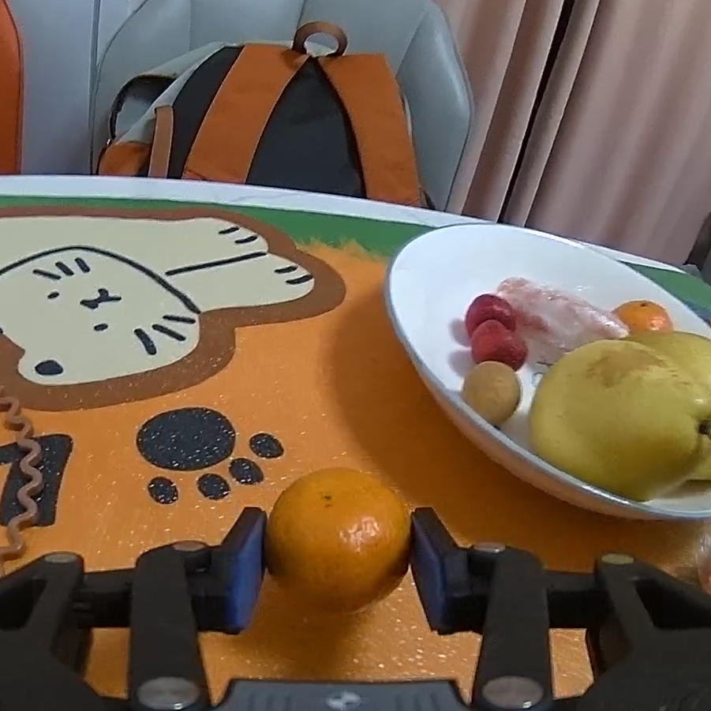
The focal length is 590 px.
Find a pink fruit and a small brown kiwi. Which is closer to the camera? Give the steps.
Pink fruit: at (494, 342), depth ≈ 26.5 cm
Small brown kiwi: at (489, 387), depth ≈ 23.0 cm
Comparison: 23.0 < 26.5
Closer to the camera: small brown kiwi
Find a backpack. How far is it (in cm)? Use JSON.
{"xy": [283, 117], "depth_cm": 60.0}
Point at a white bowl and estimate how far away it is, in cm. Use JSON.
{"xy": [441, 270], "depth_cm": 29.5}
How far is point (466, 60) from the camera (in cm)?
134.2
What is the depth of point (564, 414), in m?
0.19
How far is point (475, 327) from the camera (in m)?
0.28
